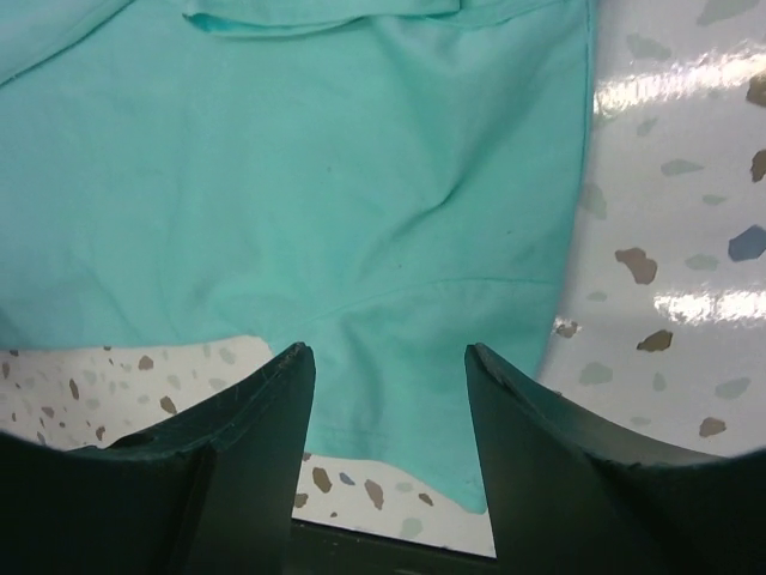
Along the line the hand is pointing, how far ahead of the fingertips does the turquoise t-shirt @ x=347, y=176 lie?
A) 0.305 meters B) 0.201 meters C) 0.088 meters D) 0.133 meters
D)
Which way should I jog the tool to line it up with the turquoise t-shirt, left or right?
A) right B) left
B)
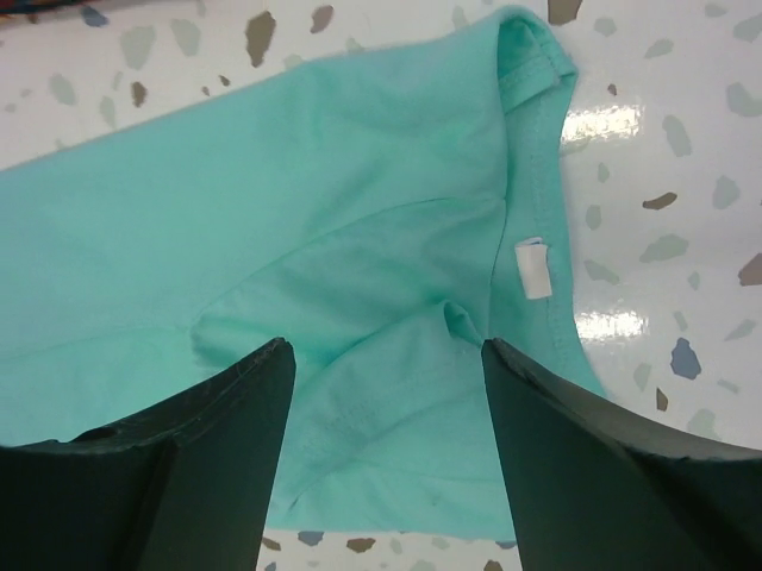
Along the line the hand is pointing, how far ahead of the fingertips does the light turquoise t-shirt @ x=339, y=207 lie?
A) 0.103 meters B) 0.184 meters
A)
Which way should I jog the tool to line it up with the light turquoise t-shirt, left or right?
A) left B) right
A)
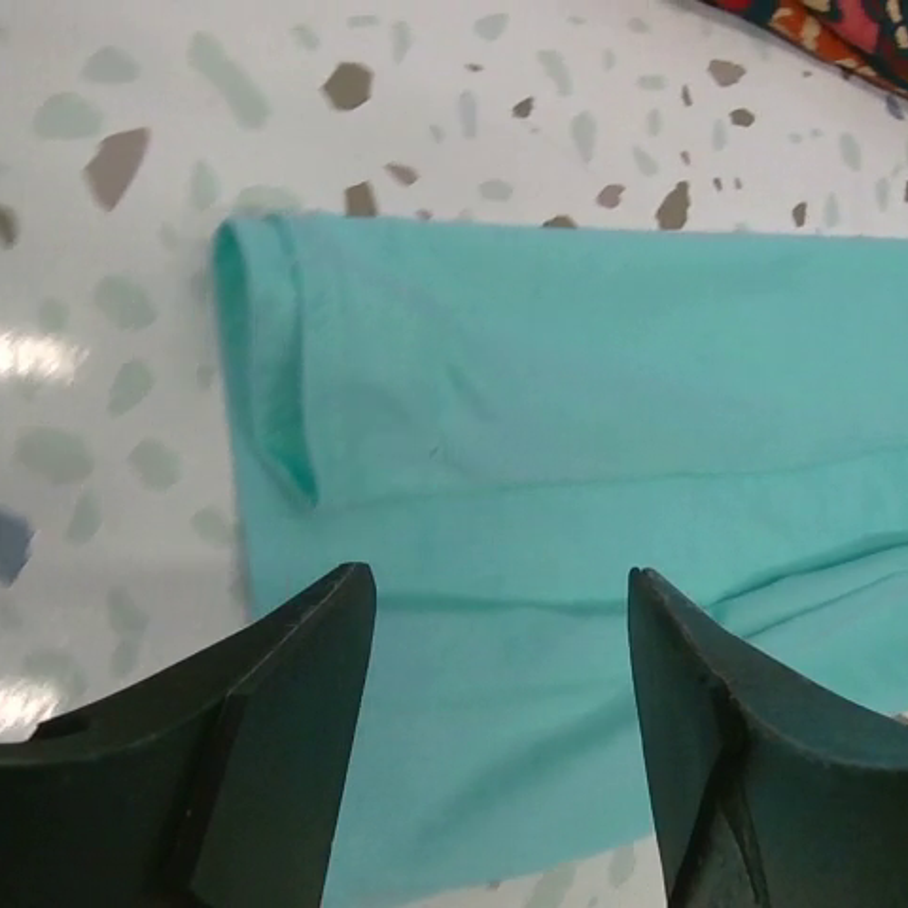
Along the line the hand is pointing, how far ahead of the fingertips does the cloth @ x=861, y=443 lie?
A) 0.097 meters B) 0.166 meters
B)
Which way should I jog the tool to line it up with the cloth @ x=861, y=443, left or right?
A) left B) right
B)
